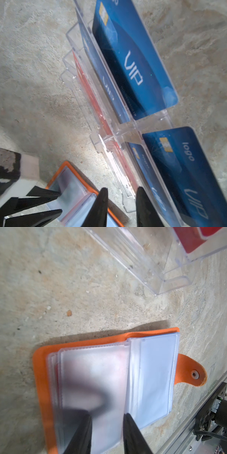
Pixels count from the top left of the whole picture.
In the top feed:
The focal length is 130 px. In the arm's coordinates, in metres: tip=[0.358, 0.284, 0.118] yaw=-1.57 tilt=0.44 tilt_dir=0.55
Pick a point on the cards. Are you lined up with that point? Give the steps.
Cards: at (133, 58)
Spot straight below the gripper: (134, 151)
Gap right in the picture ≈ 0.010 m
Gap up in the picture ≈ 0.090 m
Picture right, in the arm's axes = (cos(yaw), sin(yaw)) = (cos(-1.57), sin(-1.57)) = (0.001, -1.000)
Picture up, in the arm's axes = (-sin(yaw), cos(yaw)) = (1.000, 0.001)
Move = gap right × picture right + gap up × picture up = 0.010 × (0.001, -1.000) + 0.090 × (1.000, 0.001) = (0.090, -0.010) m
New position = tip + move = (0.358, 0.284) + (0.090, -0.010) = (0.448, 0.274) m
Length of the move = √(0.090² + (-0.010)²) = 0.091 m
Lined up (within 0.02 m)? 0.091 ≥ 0.02, so no
